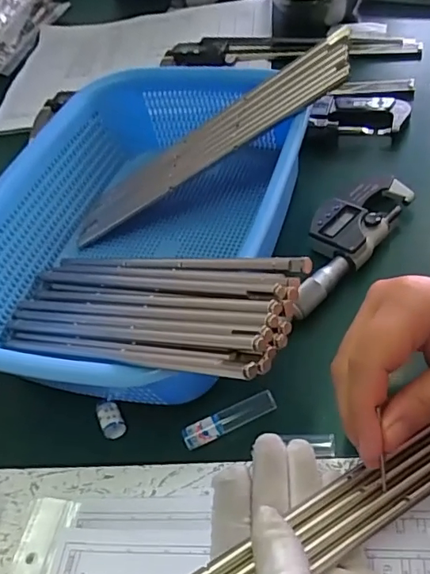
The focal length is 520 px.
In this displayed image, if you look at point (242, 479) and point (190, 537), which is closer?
point (242, 479)

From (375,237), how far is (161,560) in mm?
246

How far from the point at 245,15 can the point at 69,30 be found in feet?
0.721

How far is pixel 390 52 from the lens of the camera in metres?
0.515

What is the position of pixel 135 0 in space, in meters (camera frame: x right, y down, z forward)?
(-0.091, -0.363, 0.719)

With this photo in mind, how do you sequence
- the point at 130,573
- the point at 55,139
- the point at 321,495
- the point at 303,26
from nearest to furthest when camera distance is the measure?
the point at 321,495, the point at 130,573, the point at 55,139, the point at 303,26

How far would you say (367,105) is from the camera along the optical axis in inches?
18.17

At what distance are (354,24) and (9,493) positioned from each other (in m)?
0.547

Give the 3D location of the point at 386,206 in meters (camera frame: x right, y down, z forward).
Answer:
(0.137, -0.062, 0.391)

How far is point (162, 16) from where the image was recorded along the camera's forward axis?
66.8 centimetres

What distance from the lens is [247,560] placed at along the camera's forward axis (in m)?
0.220

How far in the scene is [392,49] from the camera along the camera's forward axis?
20.32 inches

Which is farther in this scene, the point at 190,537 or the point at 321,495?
the point at 190,537

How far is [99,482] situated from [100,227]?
20.7 cm

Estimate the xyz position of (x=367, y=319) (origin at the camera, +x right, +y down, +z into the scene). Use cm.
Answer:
(7.1, 1.5, 22.6)

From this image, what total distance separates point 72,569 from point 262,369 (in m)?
0.161

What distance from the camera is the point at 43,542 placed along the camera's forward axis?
290 millimetres

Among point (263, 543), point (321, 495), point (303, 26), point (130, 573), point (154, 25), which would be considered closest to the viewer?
point (263, 543)

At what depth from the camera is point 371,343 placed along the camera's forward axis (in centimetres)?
21.5

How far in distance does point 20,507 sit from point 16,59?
547mm

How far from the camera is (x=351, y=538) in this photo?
220mm

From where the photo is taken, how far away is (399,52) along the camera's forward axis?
51.2 cm

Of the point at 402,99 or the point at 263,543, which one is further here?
the point at 402,99
